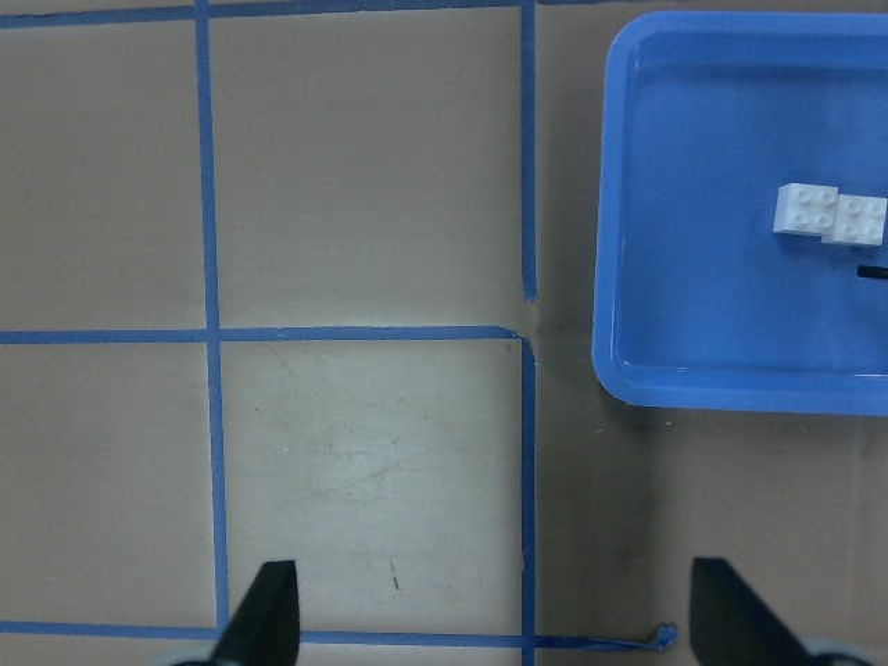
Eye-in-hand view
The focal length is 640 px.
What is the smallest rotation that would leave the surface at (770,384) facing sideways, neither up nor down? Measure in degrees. 18
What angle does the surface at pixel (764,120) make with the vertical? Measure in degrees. 89
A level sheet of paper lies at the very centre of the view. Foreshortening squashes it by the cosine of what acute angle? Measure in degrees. 6
